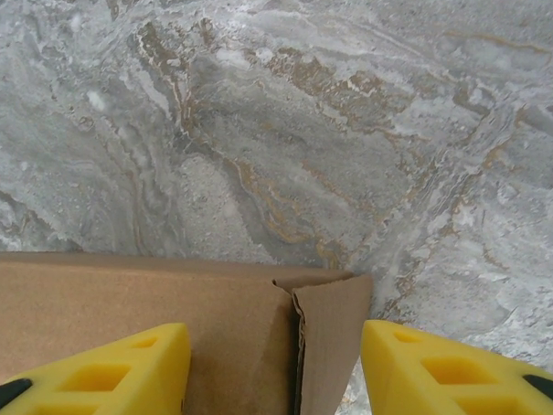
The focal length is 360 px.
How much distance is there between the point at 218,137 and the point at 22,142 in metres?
0.252

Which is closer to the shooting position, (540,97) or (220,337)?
(220,337)

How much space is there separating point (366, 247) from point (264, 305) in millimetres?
162

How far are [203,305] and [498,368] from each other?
0.248 feet

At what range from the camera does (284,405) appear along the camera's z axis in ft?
0.325

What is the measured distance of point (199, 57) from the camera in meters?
0.327

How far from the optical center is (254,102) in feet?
0.981

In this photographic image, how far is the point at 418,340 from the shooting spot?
7.9 centimetres

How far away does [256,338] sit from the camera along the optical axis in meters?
0.100

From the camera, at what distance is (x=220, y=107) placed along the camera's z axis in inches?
12.21

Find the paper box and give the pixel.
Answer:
[117, 314]

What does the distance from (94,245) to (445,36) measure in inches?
13.50

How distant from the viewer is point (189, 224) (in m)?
0.302

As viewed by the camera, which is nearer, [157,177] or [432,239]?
[432,239]

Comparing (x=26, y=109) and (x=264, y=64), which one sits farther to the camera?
(x=26, y=109)

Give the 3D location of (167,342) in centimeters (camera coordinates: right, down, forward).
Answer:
(-2.4, 3.0, 7.9)

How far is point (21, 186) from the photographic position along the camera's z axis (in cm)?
38.3

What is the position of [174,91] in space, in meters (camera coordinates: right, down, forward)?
(-0.096, -0.108, 0.331)
